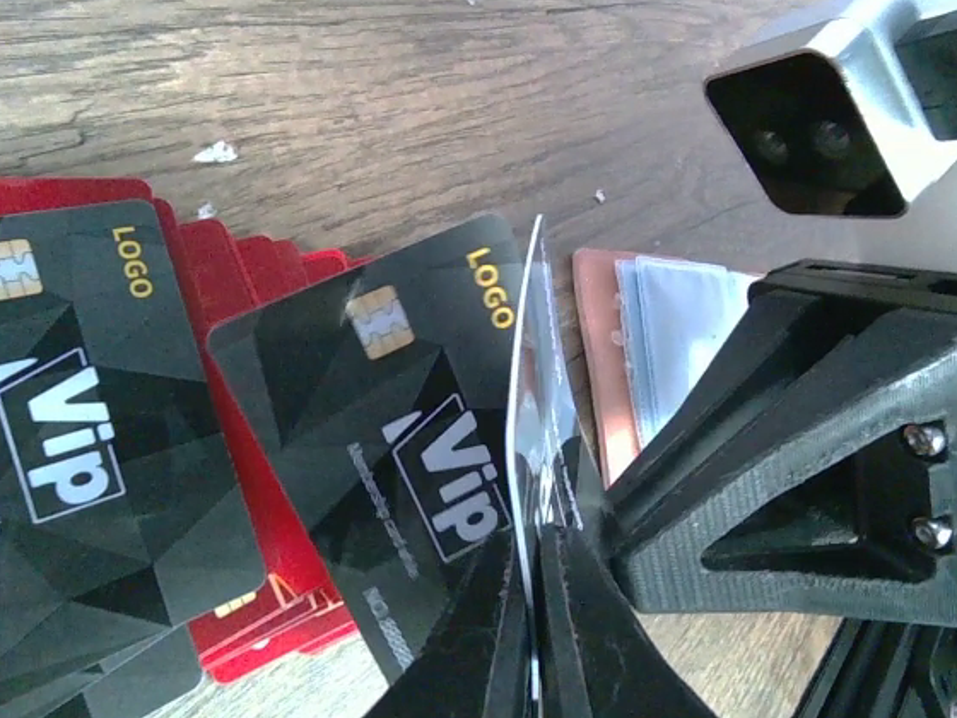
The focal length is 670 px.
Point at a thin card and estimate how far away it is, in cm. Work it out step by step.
Pixel: (108, 491)
Endpoints: (120, 202), (120, 650)
Size in pixels = 650 - 202 = 448 px
Actual size ≈ 8.8 cm
Distance = focal length · actual size / size in pixels = 670 · 8.8 / 448 = 13.2 cm
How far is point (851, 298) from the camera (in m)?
0.149
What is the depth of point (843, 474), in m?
0.154
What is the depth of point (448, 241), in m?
0.104
